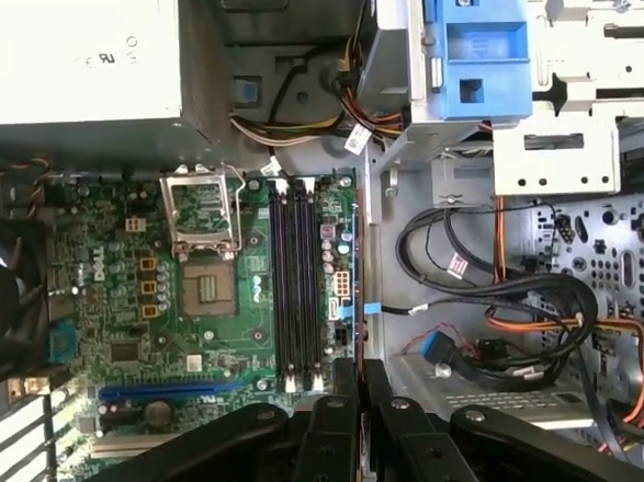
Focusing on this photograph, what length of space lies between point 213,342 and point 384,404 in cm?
24.9

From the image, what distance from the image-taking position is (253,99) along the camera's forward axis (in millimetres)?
348

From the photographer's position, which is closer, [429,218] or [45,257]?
[45,257]

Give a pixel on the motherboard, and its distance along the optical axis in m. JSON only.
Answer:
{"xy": [121, 300], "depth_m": 0.338}

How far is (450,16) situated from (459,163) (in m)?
0.127

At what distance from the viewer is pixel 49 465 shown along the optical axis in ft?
1.105

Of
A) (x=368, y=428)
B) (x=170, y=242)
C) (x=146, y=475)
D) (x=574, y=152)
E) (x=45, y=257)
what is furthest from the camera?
(x=170, y=242)

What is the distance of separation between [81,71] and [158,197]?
150 mm

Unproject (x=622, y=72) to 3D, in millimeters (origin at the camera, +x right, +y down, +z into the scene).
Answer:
(143, -80, 201)

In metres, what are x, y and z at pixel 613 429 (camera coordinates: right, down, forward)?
(0.146, 0.095, 0.213)

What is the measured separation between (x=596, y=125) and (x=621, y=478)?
174 millimetres

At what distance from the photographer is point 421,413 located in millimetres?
110

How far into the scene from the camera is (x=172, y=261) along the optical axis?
338 millimetres

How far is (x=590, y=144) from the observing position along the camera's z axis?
0.200 m

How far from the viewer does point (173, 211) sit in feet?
1.059

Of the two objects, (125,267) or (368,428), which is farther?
(125,267)

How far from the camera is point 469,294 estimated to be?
33.1 cm

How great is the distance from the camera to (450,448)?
0.089 metres
